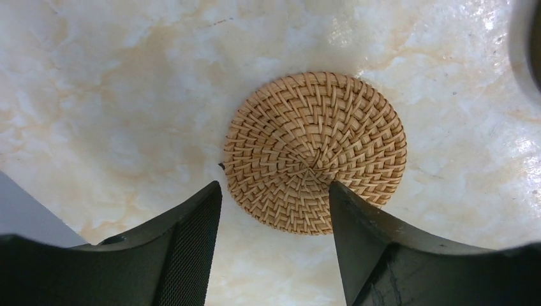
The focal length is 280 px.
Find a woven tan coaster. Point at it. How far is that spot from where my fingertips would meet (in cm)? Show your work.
Where the fingertips would meet: at (275, 188), depth: about 14.9 cm
Woven tan coaster: at (316, 134), depth: about 14.1 cm
Ahead = object depth - fingertip depth = 14.1 - 14.9 = -0.8 cm
Right of the fingertips: about 2.1 cm
Down from the fingertips: about -2.9 cm
Straight-line distance = sqrt(ahead^2 + right^2 + down^2) = sqrt((-0.8)^2 + 2.1^2 + (-2.9)^2) = 3.7 cm
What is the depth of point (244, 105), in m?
0.140
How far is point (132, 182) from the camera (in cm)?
16.8
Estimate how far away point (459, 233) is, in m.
0.170
